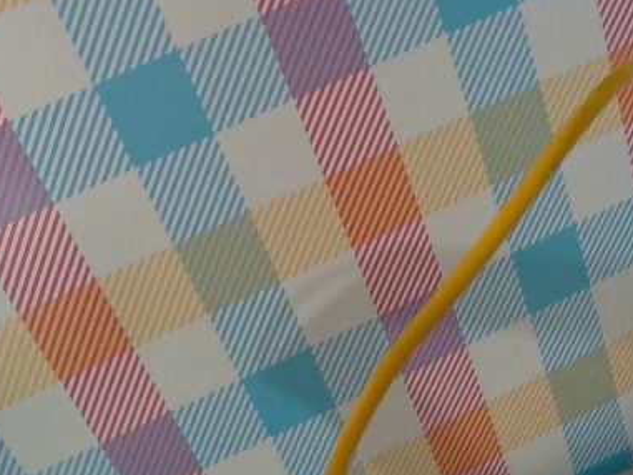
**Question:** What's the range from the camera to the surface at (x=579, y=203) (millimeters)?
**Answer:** 773 mm from the camera.

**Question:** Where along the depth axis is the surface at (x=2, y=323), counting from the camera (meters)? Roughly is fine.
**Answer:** Approximately 0.67 m.

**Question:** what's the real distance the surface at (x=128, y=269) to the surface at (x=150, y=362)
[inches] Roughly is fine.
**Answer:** approx 4 in

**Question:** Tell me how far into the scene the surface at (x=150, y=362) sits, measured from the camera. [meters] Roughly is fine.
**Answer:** I'd estimate 0.71 m.

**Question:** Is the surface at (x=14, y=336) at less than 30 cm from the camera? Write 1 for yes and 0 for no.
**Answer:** 0

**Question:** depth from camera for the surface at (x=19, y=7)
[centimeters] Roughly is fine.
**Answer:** Approximately 61 cm.

